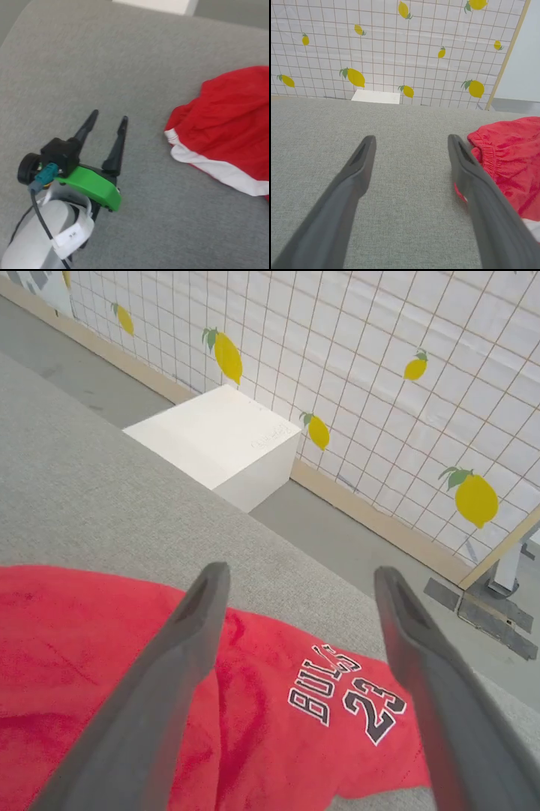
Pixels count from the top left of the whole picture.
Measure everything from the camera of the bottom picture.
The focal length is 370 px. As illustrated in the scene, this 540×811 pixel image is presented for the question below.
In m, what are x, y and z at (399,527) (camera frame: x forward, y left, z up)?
(0.788, -0.280, 0.030)

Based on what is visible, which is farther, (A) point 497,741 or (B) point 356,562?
(B) point 356,562

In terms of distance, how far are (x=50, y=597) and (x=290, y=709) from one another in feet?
0.479

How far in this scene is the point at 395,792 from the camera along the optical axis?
204 millimetres

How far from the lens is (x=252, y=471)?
2.390 ft

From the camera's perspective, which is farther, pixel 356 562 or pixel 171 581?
pixel 356 562

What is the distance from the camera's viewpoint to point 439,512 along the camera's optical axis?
0.710 meters

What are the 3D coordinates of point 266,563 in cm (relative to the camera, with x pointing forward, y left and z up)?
(29.9, 0.2, -1.8)

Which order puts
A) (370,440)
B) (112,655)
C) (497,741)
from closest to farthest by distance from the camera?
(497,741)
(112,655)
(370,440)

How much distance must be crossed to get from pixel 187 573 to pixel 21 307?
1485 millimetres

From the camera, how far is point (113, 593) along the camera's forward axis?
0.224m

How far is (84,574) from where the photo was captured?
0.228m

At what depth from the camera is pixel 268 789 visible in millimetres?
175

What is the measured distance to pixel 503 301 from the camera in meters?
0.474

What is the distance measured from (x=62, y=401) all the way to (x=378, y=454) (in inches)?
21.52

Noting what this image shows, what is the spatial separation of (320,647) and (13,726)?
164 mm

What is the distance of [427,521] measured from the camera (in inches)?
29.03

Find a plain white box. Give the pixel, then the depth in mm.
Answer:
[216,439], 733 mm
